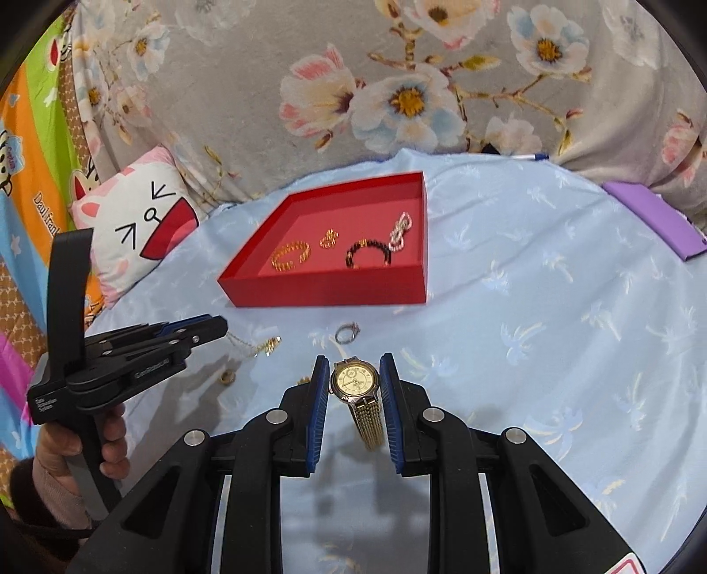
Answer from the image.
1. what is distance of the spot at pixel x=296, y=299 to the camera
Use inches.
11.5 inches
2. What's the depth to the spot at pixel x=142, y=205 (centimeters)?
50.2 centimeters
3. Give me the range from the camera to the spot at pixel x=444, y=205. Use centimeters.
38.2 centimeters
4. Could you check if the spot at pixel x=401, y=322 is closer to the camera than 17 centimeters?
nope
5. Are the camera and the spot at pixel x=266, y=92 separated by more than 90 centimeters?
nope
